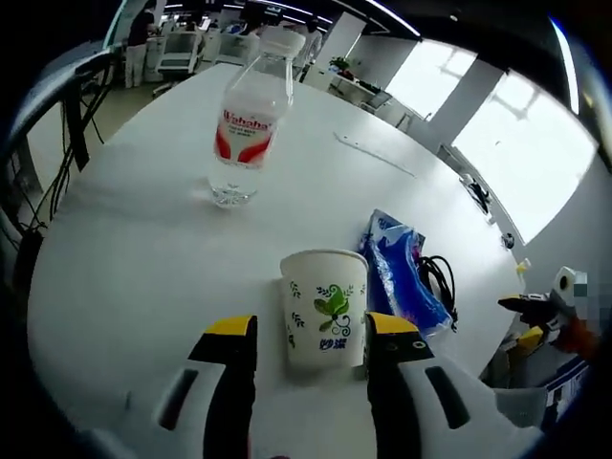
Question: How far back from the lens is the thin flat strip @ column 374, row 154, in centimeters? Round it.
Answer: Looking through the camera, the thin flat strip @ column 374, row 154 is about 50 centimeters away.

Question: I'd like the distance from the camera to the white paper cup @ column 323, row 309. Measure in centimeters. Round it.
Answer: The white paper cup @ column 323, row 309 is at a depth of 12 centimeters.

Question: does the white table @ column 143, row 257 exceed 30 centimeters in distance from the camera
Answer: No

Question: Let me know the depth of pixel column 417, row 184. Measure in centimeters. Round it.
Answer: From the viewpoint of this photo, pixel column 417, row 184 is 52 centimeters away.

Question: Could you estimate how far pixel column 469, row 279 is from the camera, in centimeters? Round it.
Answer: The depth of pixel column 469, row 279 is 35 centimeters.

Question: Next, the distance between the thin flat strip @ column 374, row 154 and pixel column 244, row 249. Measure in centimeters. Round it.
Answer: The distance from the thin flat strip @ column 374, row 154 to pixel column 244, row 249 is 45 centimeters.

